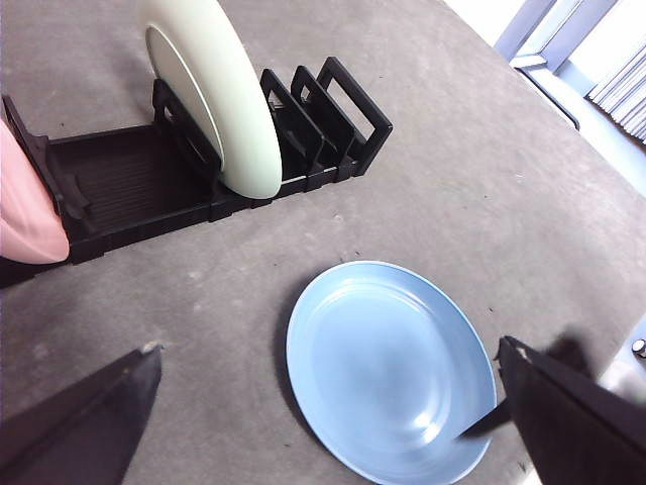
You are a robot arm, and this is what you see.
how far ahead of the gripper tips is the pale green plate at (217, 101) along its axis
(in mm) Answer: approx. 224 mm
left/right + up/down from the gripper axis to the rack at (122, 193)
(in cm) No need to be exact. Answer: left by 19 cm, down by 3 cm
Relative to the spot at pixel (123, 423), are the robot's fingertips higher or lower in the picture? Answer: higher
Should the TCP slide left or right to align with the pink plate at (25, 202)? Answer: left
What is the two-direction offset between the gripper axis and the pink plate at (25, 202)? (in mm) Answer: left by 230 mm, down by 22 mm
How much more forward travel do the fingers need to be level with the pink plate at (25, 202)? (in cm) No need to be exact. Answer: approx. 23 cm
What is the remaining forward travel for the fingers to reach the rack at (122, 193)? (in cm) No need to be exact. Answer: approx. 30 cm
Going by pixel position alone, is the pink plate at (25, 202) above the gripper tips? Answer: yes
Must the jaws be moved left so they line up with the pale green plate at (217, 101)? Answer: yes
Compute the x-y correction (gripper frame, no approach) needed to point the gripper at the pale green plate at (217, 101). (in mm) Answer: left by 79 mm, up by 51 mm
